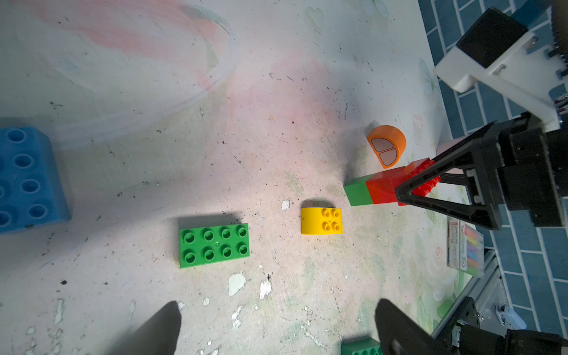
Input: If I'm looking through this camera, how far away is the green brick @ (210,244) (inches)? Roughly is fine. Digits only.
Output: 7
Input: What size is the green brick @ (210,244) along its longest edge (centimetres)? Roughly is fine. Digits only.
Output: 6
